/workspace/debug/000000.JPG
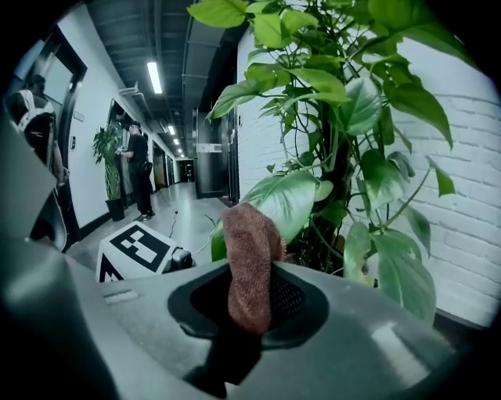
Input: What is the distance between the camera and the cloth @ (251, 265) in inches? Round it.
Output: 3 inches
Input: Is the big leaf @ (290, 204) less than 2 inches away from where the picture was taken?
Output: no
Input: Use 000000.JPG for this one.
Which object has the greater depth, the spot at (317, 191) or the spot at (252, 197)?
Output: the spot at (317, 191)
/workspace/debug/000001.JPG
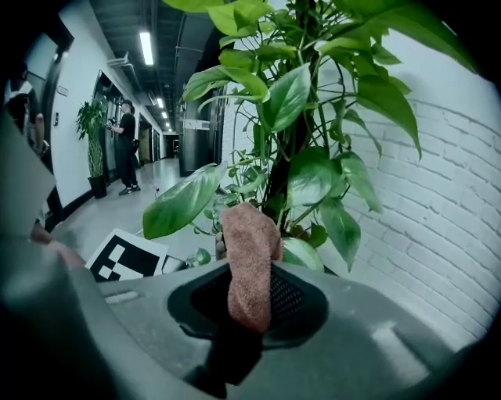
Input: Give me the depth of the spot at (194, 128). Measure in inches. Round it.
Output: 96 inches
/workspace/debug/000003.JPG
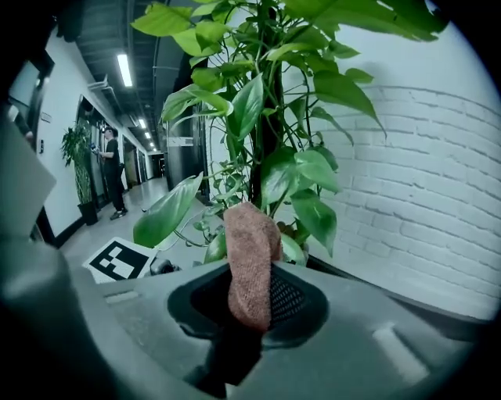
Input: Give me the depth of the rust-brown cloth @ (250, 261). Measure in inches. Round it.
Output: 3 inches
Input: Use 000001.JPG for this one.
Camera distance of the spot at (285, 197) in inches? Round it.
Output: 12 inches
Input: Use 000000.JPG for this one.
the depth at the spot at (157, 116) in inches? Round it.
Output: 115 inches
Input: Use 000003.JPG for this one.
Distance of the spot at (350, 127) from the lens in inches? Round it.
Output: 14 inches
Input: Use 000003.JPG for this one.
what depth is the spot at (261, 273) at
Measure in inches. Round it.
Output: 3 inches
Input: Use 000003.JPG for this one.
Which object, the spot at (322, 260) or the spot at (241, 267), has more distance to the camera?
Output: the spot at (322, 260)
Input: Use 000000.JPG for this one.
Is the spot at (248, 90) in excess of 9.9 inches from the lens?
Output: yes
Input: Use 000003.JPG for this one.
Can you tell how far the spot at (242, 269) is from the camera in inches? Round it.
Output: 3 inches
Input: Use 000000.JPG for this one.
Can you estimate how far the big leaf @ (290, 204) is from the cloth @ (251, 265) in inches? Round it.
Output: 3 inches
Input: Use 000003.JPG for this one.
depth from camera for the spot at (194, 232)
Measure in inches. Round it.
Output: 49 inches
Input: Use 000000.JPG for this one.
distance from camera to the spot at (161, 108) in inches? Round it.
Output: 103 inches
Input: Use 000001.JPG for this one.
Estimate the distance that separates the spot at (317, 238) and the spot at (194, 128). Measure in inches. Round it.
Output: 128 inches
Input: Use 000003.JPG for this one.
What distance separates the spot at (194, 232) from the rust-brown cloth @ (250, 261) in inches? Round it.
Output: 53 inches
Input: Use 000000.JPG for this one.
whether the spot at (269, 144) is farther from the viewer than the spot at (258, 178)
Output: no
